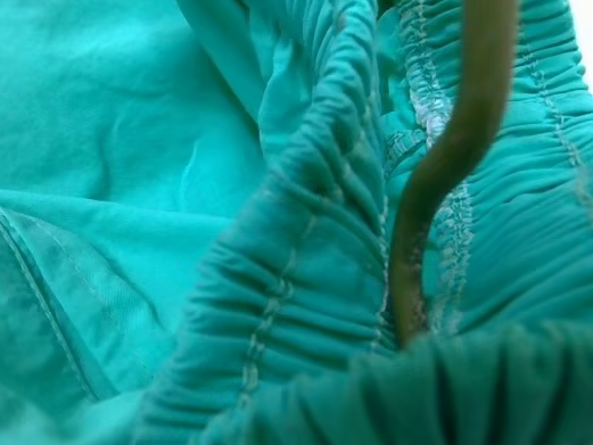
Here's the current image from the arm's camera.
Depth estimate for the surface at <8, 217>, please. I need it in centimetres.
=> 13.9 cm
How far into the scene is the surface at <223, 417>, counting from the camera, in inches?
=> 2.9 in
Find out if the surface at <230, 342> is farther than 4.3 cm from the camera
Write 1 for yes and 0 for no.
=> 1
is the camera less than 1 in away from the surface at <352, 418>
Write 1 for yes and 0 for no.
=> 0
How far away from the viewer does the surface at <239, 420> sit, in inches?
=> 2.8 in
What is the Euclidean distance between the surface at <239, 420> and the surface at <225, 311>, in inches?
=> 0.7 in
